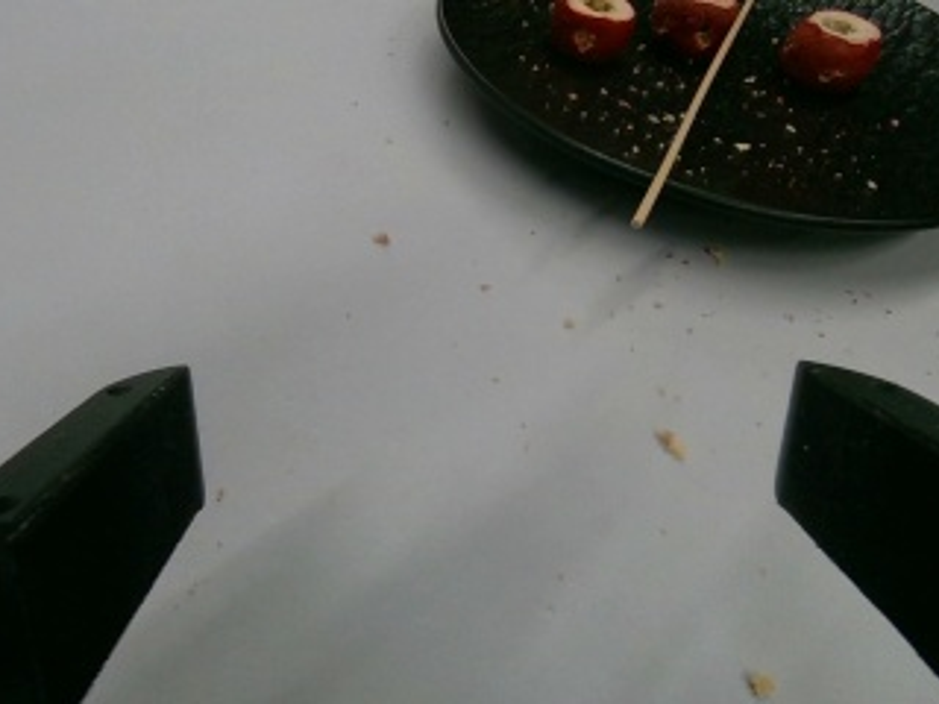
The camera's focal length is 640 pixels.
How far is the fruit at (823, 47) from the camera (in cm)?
21.8
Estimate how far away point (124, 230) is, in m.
0.174
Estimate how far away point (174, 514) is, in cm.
8.5
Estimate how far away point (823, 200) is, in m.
0.177
